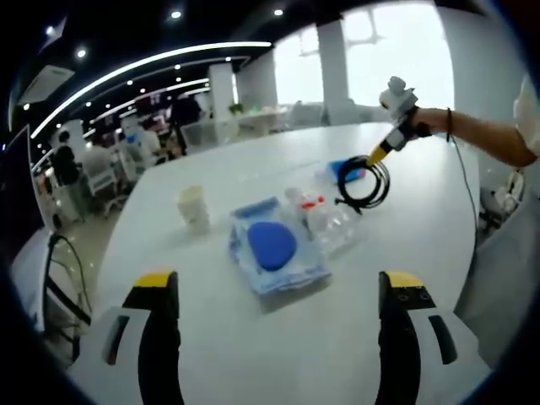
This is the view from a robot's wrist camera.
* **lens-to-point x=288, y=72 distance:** 3463 mm
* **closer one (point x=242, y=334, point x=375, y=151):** point x=242, y=334
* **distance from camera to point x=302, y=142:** 890 mm
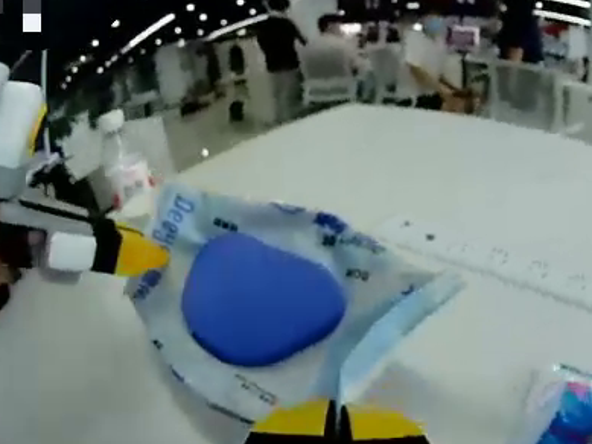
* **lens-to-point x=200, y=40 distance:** 4609 mm
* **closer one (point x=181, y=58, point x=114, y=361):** point x=114, y=361
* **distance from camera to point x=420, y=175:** 422 mm
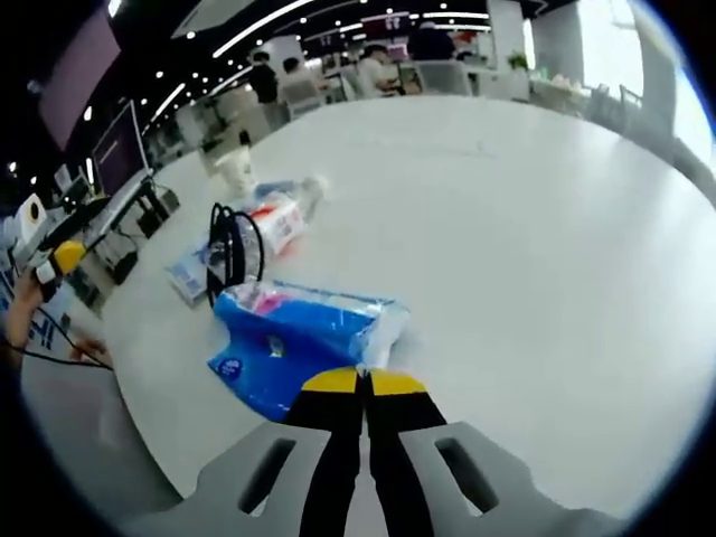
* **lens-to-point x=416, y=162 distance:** 331 mm
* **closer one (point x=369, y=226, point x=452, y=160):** point x=369, y=226
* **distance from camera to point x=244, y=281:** 193 mm
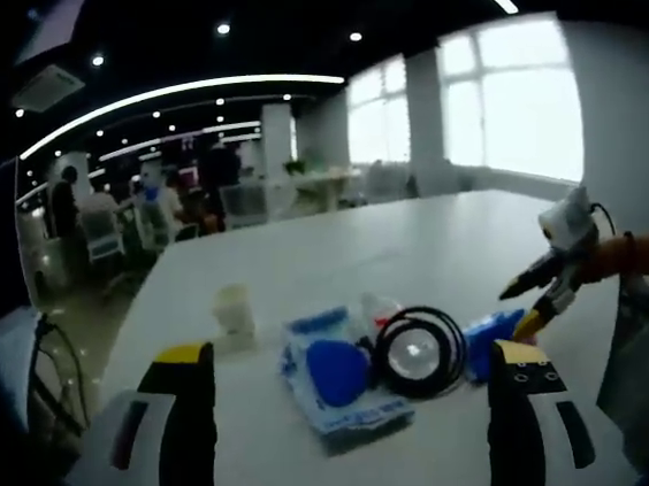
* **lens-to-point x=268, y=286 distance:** 518 mm
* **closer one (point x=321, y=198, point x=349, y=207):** point x=349, y=207
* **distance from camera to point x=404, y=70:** 2705 mm
